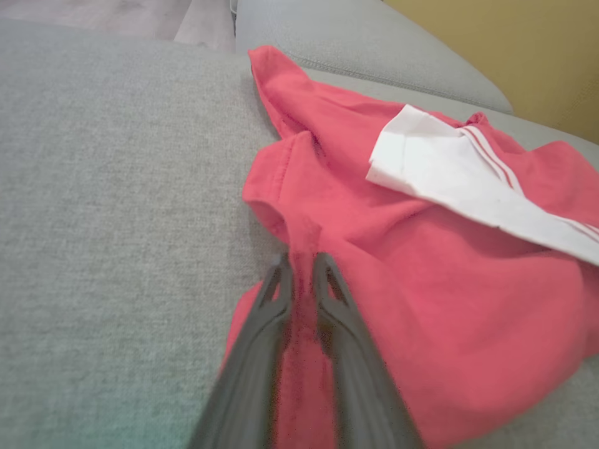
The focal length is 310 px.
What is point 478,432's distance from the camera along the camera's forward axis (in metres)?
0.092

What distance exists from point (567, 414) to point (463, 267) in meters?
0.080

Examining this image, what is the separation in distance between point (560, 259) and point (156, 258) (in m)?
0.170

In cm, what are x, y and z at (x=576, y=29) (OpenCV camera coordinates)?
(55.8, -39.5, 59.4)

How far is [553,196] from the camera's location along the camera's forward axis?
0.616 ft

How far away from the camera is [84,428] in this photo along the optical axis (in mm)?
81

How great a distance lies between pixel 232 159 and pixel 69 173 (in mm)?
75

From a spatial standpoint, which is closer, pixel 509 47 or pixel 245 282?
pixel 245 282

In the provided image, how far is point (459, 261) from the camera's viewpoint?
127 millimetres

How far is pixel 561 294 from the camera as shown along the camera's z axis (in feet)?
0.384

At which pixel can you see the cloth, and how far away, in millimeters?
[433, 281], 124 millimeters

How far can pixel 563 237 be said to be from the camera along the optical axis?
0.447ft

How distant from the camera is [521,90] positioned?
0.694m

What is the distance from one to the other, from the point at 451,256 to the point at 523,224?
0.043m

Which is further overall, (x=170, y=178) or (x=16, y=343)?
(x=170, y=178)

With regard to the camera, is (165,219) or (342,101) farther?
(342,101)

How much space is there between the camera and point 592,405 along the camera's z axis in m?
0.127

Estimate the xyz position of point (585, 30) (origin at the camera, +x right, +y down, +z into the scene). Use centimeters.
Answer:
(56.2, -38.4, 57.6)
